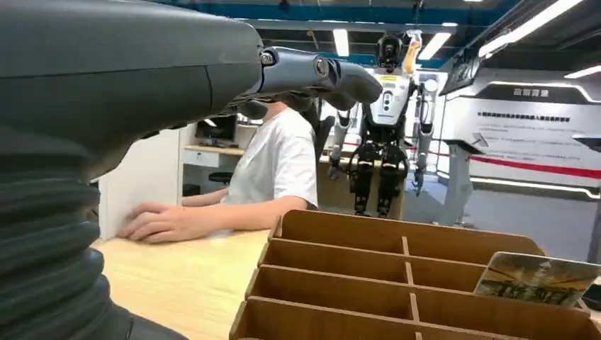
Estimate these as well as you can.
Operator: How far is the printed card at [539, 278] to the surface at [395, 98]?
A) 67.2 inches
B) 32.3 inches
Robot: A
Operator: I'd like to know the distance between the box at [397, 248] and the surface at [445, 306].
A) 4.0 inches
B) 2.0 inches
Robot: B
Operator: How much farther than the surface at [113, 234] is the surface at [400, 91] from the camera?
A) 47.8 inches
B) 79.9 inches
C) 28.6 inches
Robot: A
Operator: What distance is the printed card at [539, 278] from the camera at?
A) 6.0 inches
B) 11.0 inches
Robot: A
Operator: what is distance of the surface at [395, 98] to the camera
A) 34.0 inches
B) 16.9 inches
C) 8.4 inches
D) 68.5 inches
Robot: D
